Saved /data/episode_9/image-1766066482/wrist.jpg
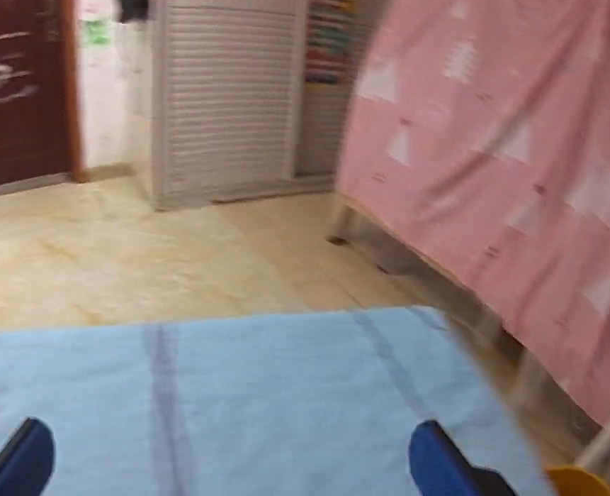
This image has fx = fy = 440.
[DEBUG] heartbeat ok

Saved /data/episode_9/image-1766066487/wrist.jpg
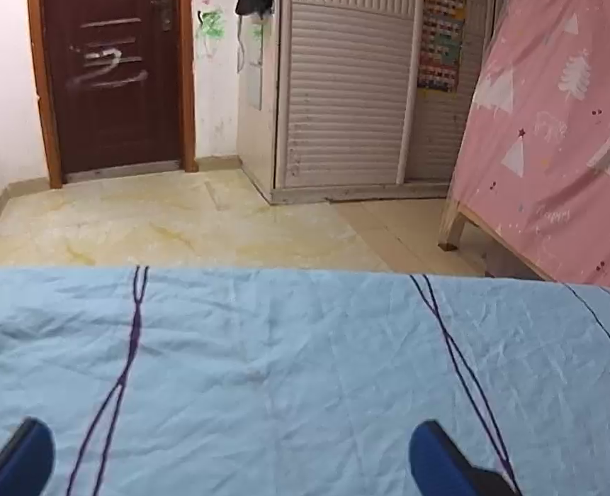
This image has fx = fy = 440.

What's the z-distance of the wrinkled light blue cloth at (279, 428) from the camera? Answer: 0.7 ft.
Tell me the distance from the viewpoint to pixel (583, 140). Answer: 4.3 ft.
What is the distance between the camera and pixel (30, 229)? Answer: 6.1 ft.
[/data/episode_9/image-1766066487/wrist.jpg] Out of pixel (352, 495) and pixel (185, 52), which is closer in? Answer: Pixel (352, 495).
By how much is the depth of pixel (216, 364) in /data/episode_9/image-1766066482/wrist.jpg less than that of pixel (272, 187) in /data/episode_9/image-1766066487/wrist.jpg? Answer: 6.4 ft.
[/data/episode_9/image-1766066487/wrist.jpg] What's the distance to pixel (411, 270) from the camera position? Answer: 6.1 ft.
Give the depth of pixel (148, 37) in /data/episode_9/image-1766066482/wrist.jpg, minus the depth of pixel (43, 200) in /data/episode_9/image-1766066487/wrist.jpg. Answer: -1.4 ft.
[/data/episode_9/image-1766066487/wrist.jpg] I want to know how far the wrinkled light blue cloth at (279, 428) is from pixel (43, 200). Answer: 8.1 ft.
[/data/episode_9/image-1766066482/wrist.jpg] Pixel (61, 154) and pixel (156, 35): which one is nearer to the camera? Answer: Pixel (156, 35).
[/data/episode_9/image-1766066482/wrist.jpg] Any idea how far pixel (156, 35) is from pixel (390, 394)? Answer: 6.3 ft.
